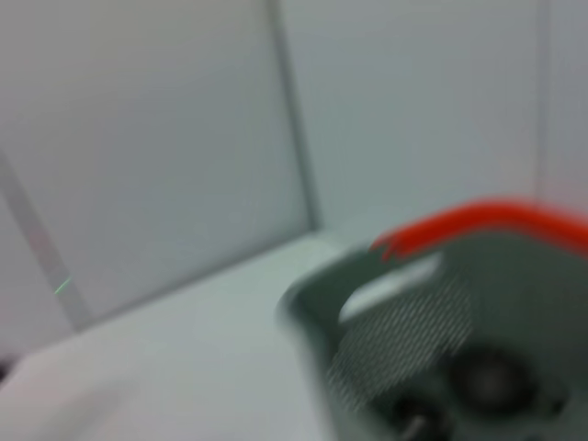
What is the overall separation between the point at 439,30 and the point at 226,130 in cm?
33.9

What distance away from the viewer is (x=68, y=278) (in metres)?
0.729

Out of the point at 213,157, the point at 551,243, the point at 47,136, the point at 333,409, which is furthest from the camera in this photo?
the point at 213,157

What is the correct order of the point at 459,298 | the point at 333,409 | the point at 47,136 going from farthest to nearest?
the point at 47,136, the point at 459,298, the point at 333,409

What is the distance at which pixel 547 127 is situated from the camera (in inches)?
18.35

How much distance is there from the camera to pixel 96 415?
2.007 feet

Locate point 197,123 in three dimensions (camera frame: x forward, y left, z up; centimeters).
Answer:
(73.8, 13.5, 13.1)

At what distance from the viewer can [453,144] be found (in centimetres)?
56.5

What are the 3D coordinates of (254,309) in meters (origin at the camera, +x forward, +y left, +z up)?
(0.731, 0.059, -0.114)

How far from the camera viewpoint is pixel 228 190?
800 mm

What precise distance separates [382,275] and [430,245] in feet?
0.172

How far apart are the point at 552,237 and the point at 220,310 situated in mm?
428

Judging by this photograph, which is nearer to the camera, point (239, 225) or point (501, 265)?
point (501, 265)

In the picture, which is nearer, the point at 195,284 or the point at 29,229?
the point at 29,229

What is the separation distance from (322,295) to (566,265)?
20.7cm

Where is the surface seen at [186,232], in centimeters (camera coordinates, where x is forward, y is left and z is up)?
(79.1, 16.1, -1.5)

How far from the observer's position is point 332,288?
458 millimetres

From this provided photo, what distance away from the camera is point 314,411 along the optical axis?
56.7 cm

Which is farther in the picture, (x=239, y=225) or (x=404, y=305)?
(x=239, y=225)

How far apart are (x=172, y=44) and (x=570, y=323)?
53.5 centimetres

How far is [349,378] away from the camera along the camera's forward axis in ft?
1.672

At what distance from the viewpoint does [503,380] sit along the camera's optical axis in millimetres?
502

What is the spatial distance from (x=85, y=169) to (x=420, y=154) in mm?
402
